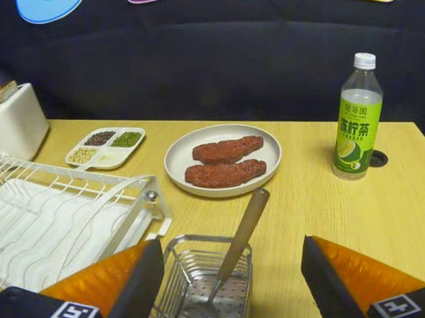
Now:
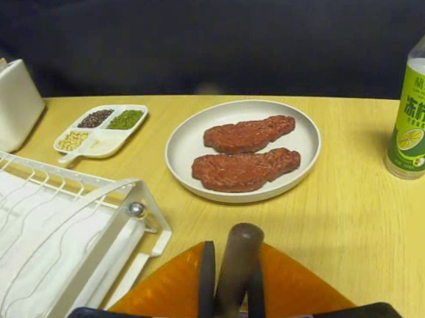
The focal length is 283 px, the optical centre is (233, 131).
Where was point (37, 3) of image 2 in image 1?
[43, 32]
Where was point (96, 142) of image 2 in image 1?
[103, 157]
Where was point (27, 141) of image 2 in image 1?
[36, 156]
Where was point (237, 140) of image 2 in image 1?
[219, 154]
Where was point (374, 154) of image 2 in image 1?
[324, 163]
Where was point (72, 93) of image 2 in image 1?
[73, 116]
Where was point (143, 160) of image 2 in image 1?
[146, 170]
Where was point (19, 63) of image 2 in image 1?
[28, 86]
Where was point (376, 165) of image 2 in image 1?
[325, 170]
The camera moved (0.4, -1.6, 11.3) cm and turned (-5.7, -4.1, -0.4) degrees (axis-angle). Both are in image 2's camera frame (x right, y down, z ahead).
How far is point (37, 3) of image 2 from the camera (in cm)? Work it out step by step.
Match in image 1: (43, 32)
Lens distortion: too large to triangulate
Estimated depth ≈ 51.3 cm
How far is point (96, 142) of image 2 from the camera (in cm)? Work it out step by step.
Match in image 1: (103, 157)
Lens distortion: too large to triangulate
Estimated depth ≈ 41.0 cm
